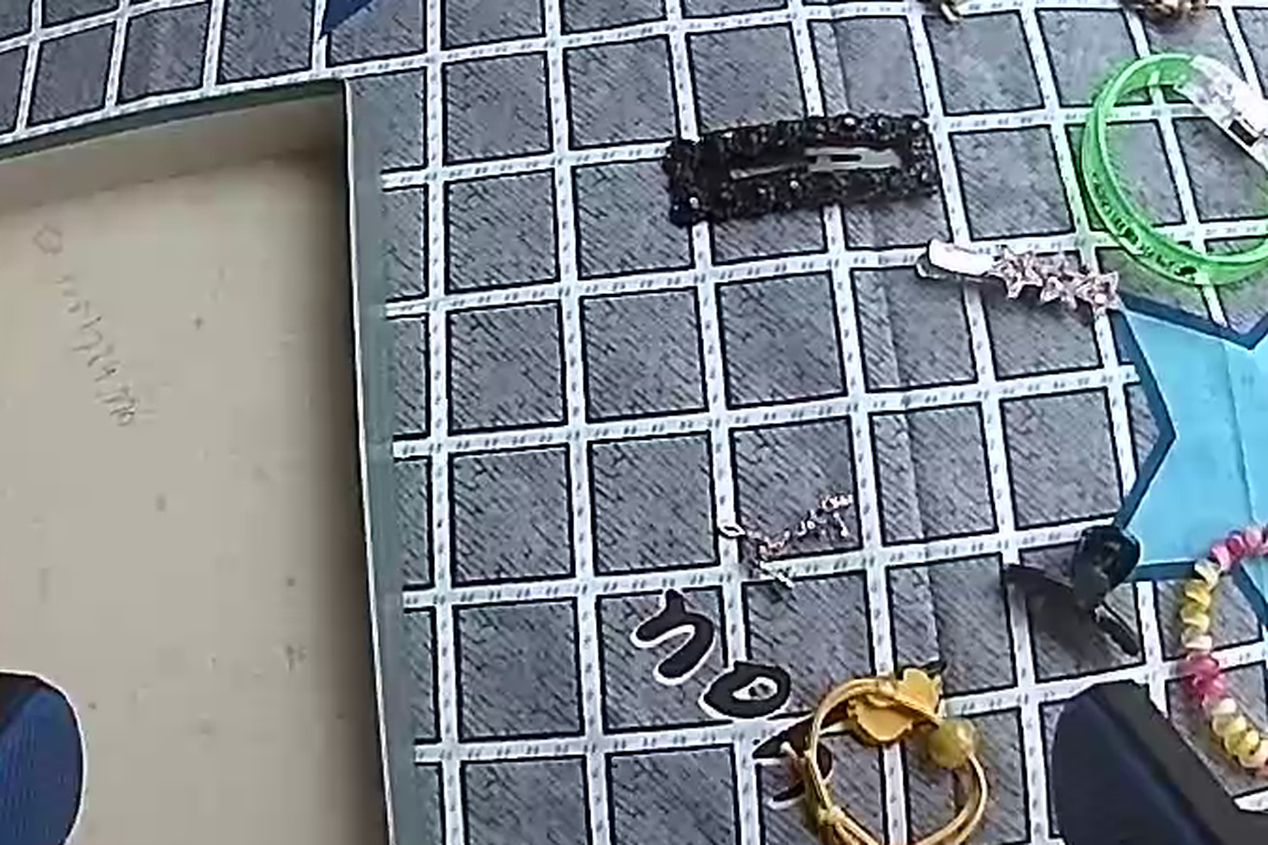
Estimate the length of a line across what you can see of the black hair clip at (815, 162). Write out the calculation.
Real size ≈ 8.2 cm
Endpoints: (668, 180), (930, 148)
Size in pixels = sqrt((930 - 668)^2 + (180 - 148)^2) = 264 px
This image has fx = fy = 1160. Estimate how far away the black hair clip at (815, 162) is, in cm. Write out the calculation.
Depth = focal length * real size / size in pixels = 1160 * 8.2 / 264 = 36.0 cm
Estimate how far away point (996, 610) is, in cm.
29.7
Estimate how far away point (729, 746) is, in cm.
29.5
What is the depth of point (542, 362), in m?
0.335
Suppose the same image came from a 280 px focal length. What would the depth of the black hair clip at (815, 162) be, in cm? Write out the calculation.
Depth = focal length * real size / size in pixels = 280 * 8.2 / 264 = 8.7 cm
